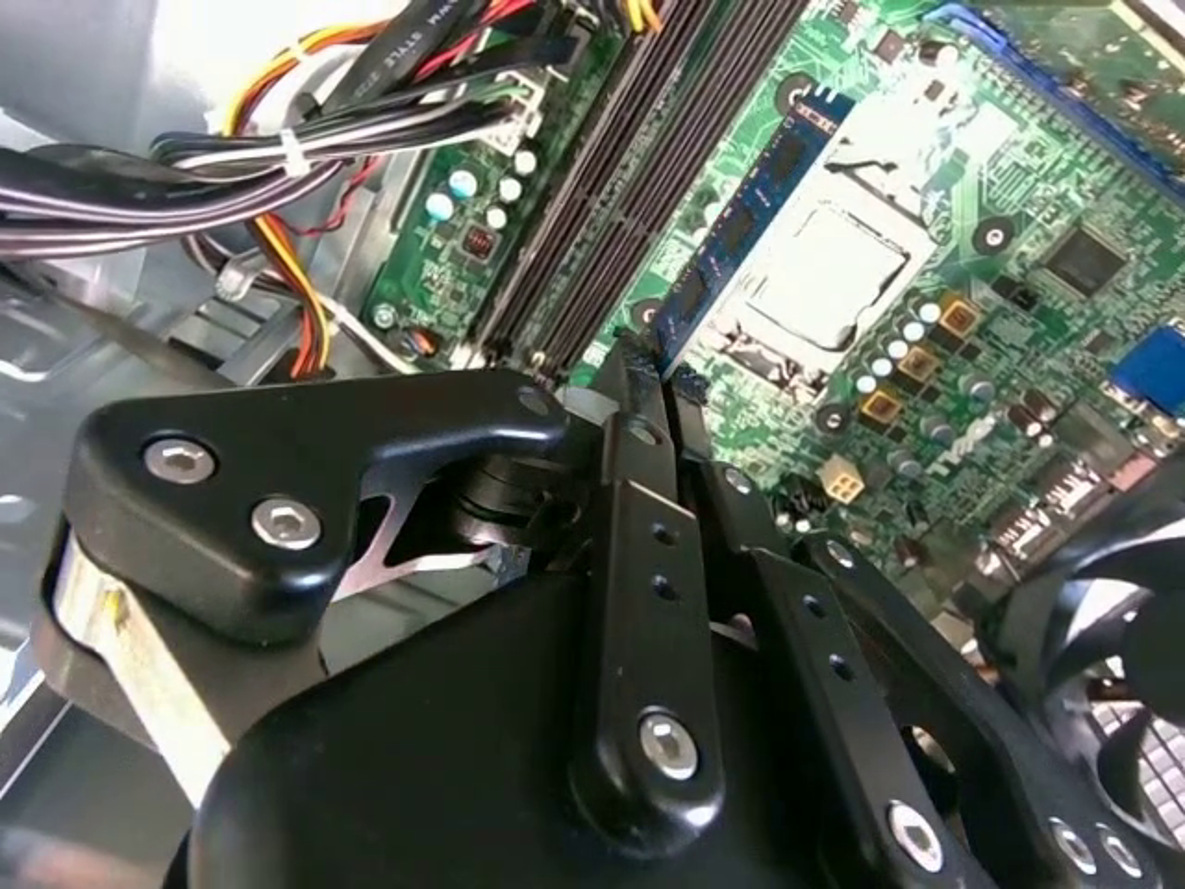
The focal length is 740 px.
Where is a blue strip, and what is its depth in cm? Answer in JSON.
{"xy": [800, 139], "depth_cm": 14.7}
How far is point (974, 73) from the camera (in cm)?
19.5
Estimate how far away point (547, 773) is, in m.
0.063
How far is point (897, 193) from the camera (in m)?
0.209
